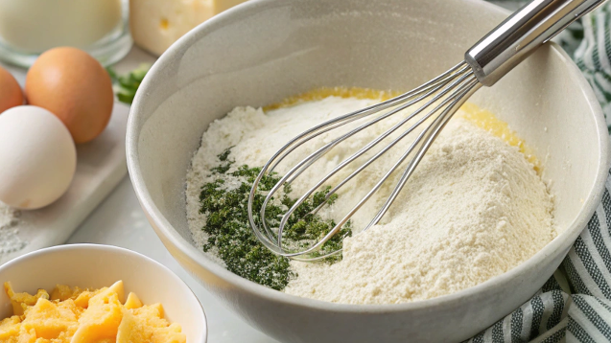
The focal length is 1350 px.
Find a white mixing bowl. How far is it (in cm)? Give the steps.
Position in the image: (376, 61)
Endpoints: (134, 103), (602, 180)
Size in pixels = sqrt((602 - 134)^2 + (180 - 103)^2) = 474 px
Actual size: about 22.7 cm
Depth = focal length * actual size / size in pixels = 1350 * 22.7 / 474 = 64.7 cm
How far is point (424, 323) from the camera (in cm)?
54.2
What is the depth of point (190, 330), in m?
0.571
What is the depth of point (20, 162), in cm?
65.3
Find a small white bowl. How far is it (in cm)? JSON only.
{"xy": [82, 275], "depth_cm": 59.7}
